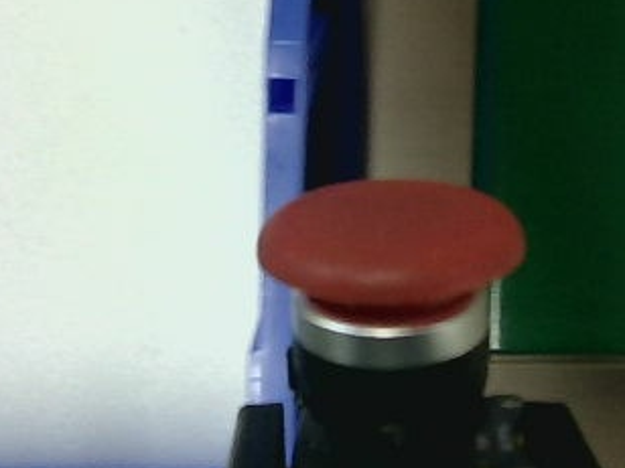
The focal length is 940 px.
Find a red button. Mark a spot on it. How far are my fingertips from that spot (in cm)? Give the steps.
Where the fingertips would meet: pixel (417, 458), depth ≈ 16.0 cm
Red button: pixel (376, 250), depth ≈ 13.9 cm
Ahead = object depth - fingertip depth = 13.9 - 16.0 = -2.1 cm
Right of the fingertips ≈ -0.8 cm
Down from the fingertips ≈ -3.8 cm
Distance = √(ahead² + right² + down²) = √((-2.1)² + (-0.8)² + (-3.8)²) = 4.4 cm
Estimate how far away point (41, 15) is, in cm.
37.6
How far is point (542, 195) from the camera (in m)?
0.348
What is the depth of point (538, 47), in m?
0.334
